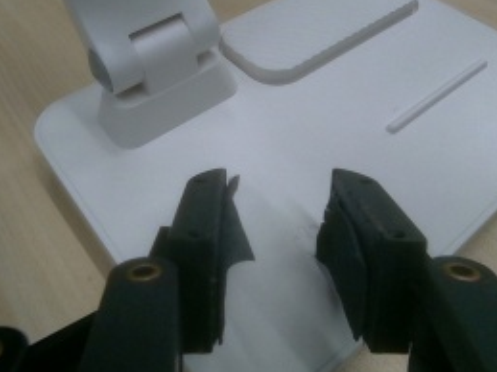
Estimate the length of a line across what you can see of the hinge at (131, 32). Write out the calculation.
Physical size ≈ 3.8 cm
Endpoints: (88, 48), (209, 6)
Size in the image = √((209 − 88)² + (48 − 6)²) = 128 px
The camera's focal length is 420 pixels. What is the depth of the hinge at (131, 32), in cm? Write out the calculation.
Distance from the camera = focal length × physical size / size in the image = 420 × 3.8 / 128 = 12.5 cm
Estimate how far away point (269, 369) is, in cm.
9.3
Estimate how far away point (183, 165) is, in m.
0.13
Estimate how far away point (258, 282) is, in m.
0.10
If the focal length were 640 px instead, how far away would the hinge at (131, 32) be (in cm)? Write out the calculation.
Distance from the camera = focal length × physical size / size in the image = 640 × 3.8 / 128 = 19.0 cm
